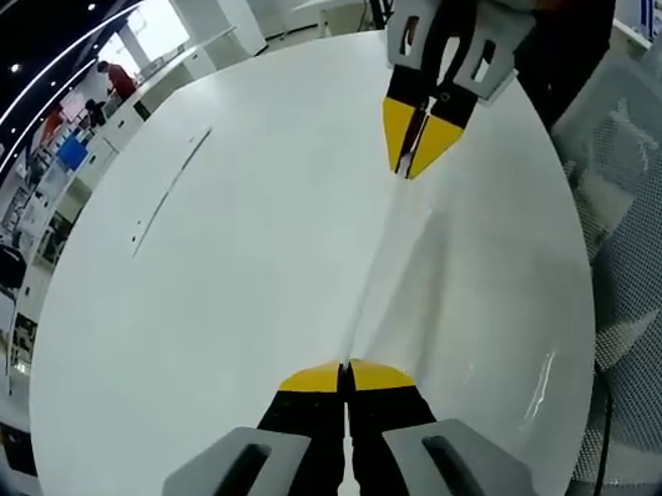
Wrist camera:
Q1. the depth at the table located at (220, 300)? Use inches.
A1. 10 inches.

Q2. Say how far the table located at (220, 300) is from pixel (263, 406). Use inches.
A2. 5 inches.

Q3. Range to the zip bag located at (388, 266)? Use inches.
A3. 9 inches.

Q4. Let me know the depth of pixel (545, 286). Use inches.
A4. 6 inches.

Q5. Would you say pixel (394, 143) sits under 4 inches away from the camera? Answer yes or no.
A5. No.

